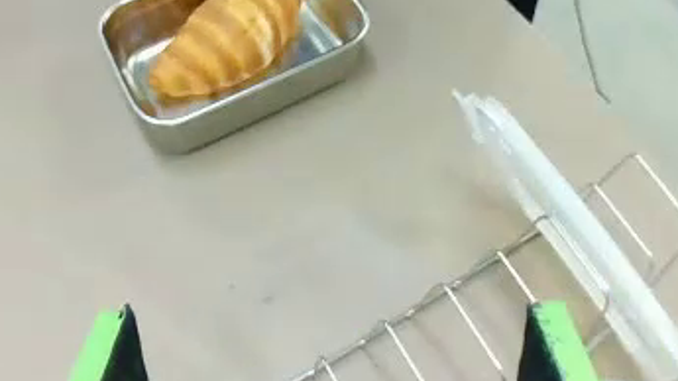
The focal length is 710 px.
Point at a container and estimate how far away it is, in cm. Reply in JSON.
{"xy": [136, 30], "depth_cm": 55.9}
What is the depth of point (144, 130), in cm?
53.9
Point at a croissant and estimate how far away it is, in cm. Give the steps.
Position in the image: (236, 34)
Edge pixels: (150, 71), (300, 11)
Size in the image = sqrt((300 - 150)**2 + (71 - 11)**2) = 162 px
Physical size ~ 12.9 cm
Distance from the camera = focal length * physical size / size in the image = 710 * 12.9 / 162 = 56.5 cm
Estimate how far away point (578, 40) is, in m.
1.663
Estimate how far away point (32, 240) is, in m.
0.491
